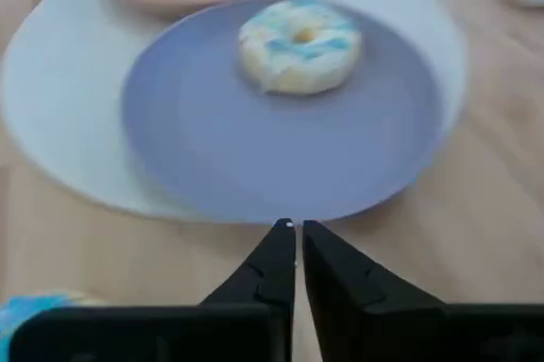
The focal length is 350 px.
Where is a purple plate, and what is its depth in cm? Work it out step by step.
Position in the image: (261, 157)
Edge pixels: (123, 110), (441, 110)
Size in pixels = 441 - 123 = 318 px
True size ≈ 18.9 cm
Depth = focal length × true size / size in pixels = 350 × 18.9 / 318 = 20.8 cm
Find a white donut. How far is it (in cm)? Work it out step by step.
Position in the image: (300, 39)
Edge pixels: (239, 46), (360, 46)
Size in pixels = 360 - 239 = 121 px
True size ≈ 7.9 cm
Depth = focal length × true size / size in pixels = 350 × 7.9 / 121 = 22.9 cm
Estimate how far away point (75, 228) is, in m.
0.186
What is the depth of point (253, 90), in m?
0.236
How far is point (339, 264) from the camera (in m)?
0.075
